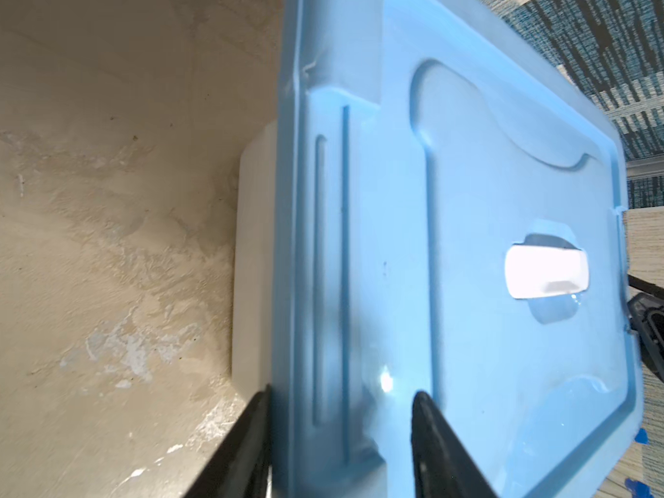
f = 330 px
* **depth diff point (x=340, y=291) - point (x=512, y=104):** -0.07 metres
